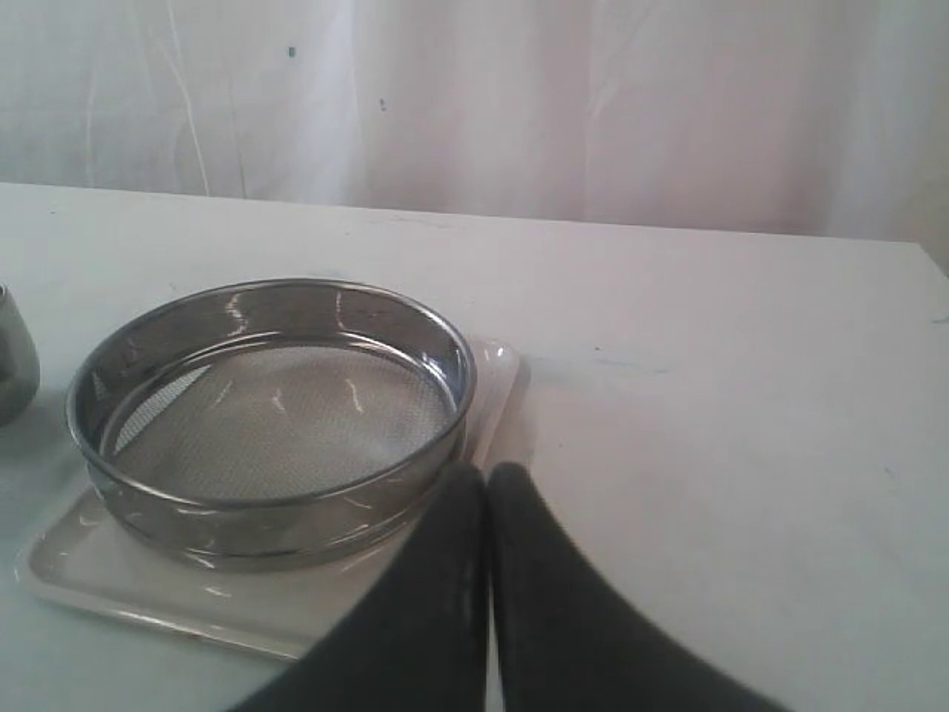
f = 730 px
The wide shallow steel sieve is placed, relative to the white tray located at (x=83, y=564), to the right in this shot.
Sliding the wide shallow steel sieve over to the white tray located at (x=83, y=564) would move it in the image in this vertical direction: down.
